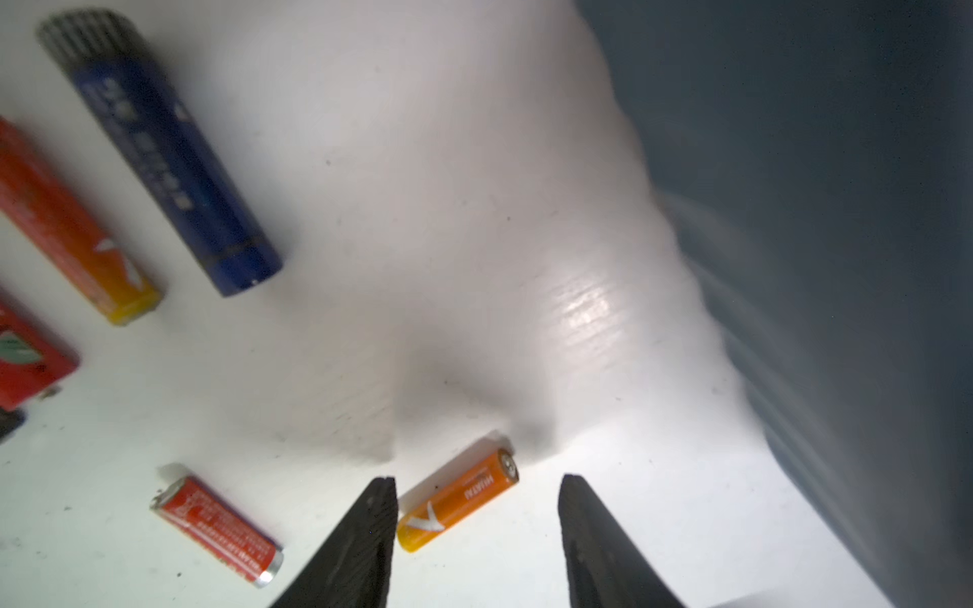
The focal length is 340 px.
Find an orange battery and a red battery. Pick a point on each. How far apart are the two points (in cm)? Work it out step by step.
Orange battery: at (457, 500), depth ~ 10.3 cm
Red battery: at (218, 528), depth ~ 10.5 cm
Difference in the image plane ~ 7.4 cm
Depth difference = 10.5 - 10.3 = 0.2 cm
Total distance = sqrt(difference in the image plane**2 + depth difference**2) = sqrt(7.4**2 + 0.2**2) = 7.4 cm
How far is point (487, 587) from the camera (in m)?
0.13
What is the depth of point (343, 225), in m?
0.08
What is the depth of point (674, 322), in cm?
8.9
